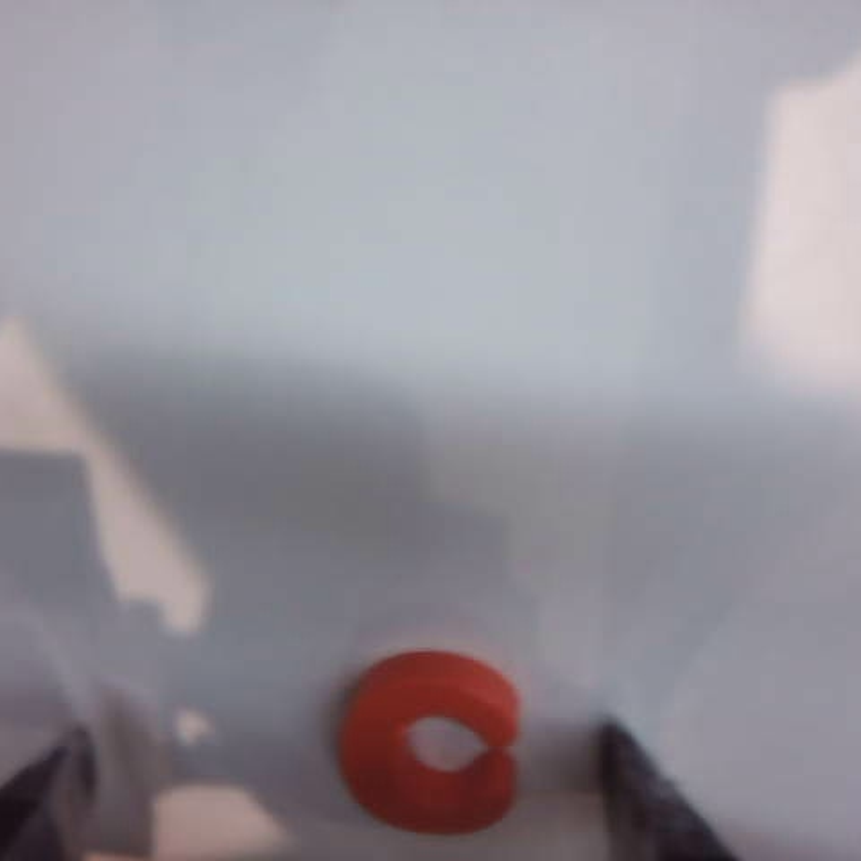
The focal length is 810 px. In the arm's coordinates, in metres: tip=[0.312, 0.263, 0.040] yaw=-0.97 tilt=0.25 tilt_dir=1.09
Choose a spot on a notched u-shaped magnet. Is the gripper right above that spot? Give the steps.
Notched u-shaped magnet: at (413, 686)
Where the gripper would land: (358, 721)
Offset right in the image: about 0.006 m
Offset up in the image: about 0.005 m
Image right, in the arm's axes = (cos(yaw), sin(yaw)) = (cos(-0.97), sin(-0.97)) = (0.565, -0.825)
Image up, in the arm's axes = (-sin(yaw), cos(yaw)) = (0.825, 0.565)
Move = offset right * image right + offset up * image up = 0.006 * (0.565, -0.825) + 0.005 * (0.825, 0.565) = (0.008, -0.002) m
Target = tip + move = (0.312, 0.263) + (0.008, -0.002) = (0.320, 0.261) m
Length of the move = sqrt(0.008^2 + (-0.002)^2) = 0.008 m
Lined up (within 0.02 m)? 0.008 < 0.02, so yes
